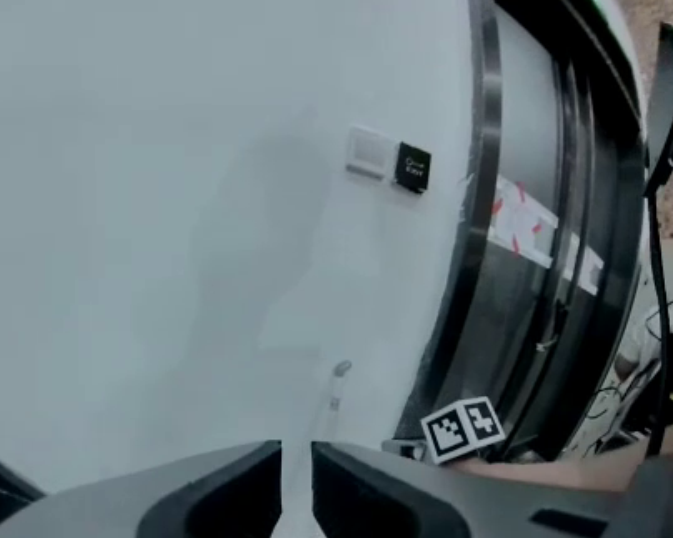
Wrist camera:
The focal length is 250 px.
From where this photo was taken, how far away is the point at (130, 180)?
35.1cm

Distance of the point at (204, 189) from the lens?
40.4cm

How far back from the lens is the point at (445, 244)?
59.5cm

distance the point at (204, 189) and the point at (130, 180)
13.2cm

